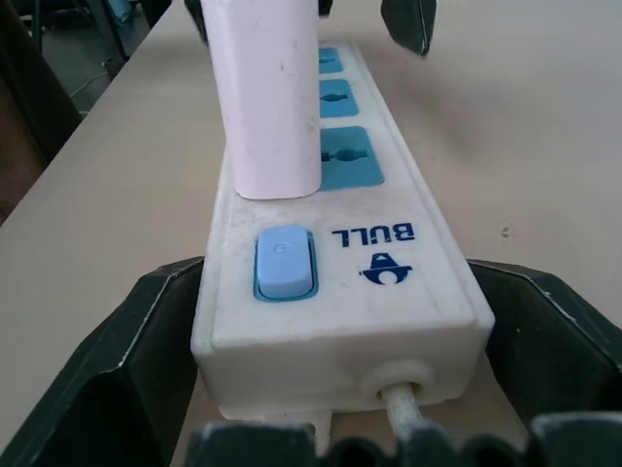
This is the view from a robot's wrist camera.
1. depth from camera for the blue switch at (285, 261)
Use millimetres. Leave out the unit.
77
2. I want to know how far the point at (335, 140) is from the blue switch at (285, 261). Use millimetres. Leave out the unit.
51
3. The point at (266, 157) is how far from the camera? Use millimetres. Leave out the unit.
88
4. How far does the point at (360, 364) lie from the point of view of this shot? Use millimetres. Leave out the unit.
70
